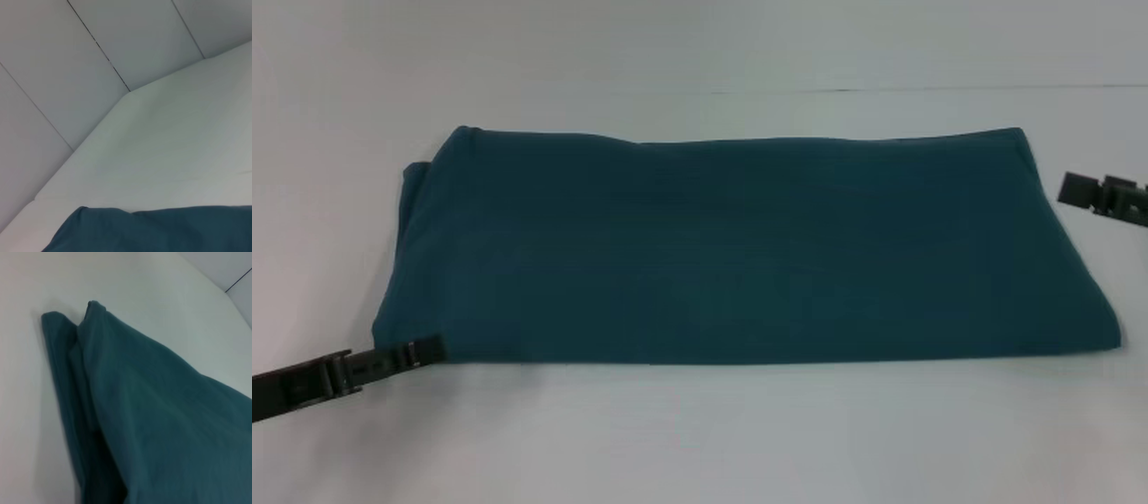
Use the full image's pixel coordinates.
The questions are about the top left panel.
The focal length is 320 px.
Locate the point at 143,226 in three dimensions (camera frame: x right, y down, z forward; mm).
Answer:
(27, 162, 512)

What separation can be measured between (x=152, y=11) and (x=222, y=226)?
821mm

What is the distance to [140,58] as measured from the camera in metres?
1.205

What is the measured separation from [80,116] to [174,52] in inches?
16.10

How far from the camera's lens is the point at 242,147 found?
0.532 m

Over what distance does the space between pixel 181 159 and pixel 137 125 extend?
0.326 m

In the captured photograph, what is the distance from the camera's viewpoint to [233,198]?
44.7 centimetres

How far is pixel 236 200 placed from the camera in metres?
0.438

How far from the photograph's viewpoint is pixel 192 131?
684 millimetres

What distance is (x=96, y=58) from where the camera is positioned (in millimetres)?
1269

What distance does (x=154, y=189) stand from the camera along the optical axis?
1.927 ft

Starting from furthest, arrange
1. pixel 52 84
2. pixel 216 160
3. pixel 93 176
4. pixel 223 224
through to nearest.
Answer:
pixel 52 84 → pixel 93 176 → pixel 216 160 → pixel 223 224

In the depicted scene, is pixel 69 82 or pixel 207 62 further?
pixel 69 82

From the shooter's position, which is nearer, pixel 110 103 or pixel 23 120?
pixel 23 120

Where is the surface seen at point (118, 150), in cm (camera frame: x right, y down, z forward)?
(-2.1, 6.6, 86.4)

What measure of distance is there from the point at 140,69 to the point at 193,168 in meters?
0.739

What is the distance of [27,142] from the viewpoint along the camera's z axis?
102.3cm

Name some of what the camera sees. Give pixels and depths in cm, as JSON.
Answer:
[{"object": "blue shirt", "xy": [183, 231], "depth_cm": 44.8}, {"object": "table", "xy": [183, 147], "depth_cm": 65.4}]
